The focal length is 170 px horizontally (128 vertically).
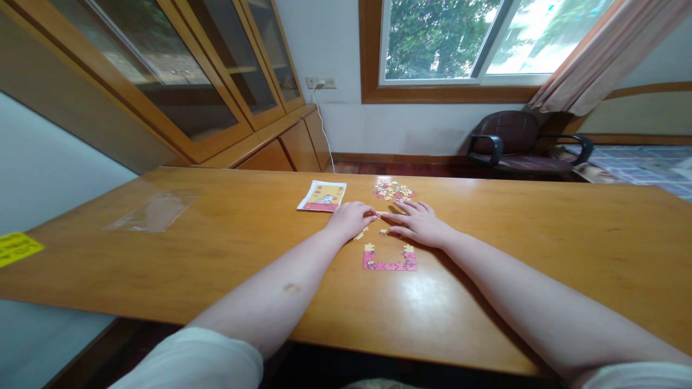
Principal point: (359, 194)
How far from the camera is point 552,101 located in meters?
1.22

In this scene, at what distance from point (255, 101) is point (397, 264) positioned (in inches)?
80.50

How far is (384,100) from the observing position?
1439 mm

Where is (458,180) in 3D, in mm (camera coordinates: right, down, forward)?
(314, -58, 539)

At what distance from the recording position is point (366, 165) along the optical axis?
6.357 feet

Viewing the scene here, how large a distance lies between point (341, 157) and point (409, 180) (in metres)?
1.59

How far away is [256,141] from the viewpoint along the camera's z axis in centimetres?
85.3

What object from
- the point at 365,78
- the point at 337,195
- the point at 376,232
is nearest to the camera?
the point at 376,232

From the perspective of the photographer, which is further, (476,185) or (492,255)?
(476,185)

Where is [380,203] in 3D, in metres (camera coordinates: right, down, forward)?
(0.057, 0.032, 0.458)

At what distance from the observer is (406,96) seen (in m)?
1.43

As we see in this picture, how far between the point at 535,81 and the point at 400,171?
125.6cm

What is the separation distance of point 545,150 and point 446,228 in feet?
6.05

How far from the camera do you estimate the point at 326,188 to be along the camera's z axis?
0.52 m

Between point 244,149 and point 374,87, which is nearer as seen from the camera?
point 244,149

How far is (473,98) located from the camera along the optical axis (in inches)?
56.39

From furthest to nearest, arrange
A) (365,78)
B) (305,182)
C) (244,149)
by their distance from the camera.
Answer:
(365,78) > (244,149) > (305,182)

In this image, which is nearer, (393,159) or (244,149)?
(244,149)

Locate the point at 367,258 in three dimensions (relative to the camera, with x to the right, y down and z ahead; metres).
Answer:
(0.016, 0.170, 0.335)

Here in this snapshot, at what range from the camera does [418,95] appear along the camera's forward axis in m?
1.41

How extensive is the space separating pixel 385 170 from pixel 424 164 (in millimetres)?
416

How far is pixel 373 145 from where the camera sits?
182.5 centimetres

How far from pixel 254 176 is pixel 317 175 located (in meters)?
0.22
